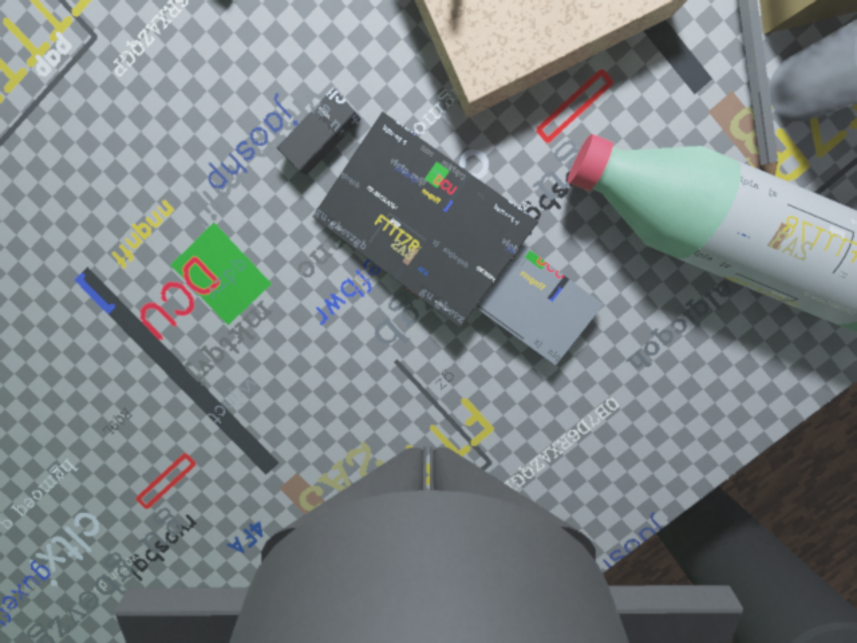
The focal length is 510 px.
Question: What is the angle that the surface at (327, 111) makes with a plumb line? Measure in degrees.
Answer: 90

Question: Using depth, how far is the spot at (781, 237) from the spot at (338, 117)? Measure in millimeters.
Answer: 263

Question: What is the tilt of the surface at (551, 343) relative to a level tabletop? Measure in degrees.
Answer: 0

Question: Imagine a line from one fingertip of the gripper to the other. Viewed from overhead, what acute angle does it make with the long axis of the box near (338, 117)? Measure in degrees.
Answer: 43

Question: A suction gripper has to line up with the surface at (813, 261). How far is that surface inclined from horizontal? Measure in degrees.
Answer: 18

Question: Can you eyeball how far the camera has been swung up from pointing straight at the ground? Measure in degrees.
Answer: 9

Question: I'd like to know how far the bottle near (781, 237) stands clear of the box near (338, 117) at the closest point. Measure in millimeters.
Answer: 137

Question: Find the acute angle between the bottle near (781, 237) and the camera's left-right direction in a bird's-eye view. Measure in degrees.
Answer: 22

